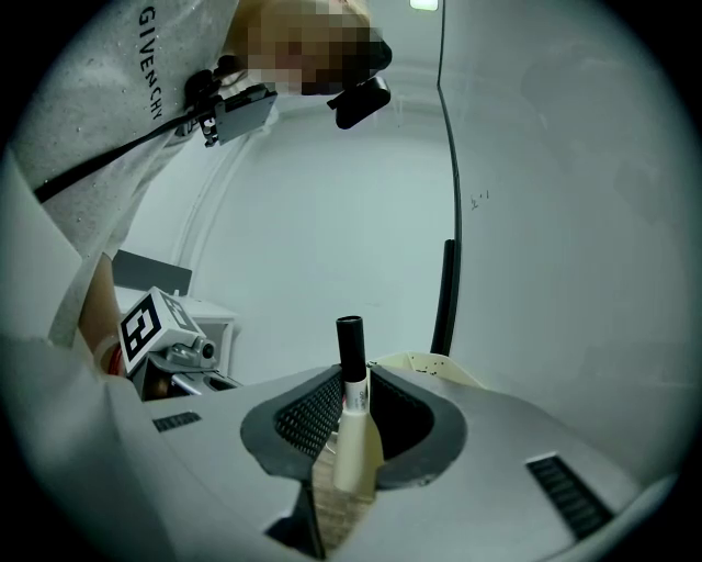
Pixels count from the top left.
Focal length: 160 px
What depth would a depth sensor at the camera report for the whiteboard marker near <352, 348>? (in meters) Roughly 0.08 meters.
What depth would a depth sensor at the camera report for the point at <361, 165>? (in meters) Roughly 1.52 meters.
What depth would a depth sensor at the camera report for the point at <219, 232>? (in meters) Roughly 1.62 meters.
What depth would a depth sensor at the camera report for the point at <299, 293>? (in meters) Roughly 1.37 meters.
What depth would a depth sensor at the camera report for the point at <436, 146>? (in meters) Roughly 1.48 meters.
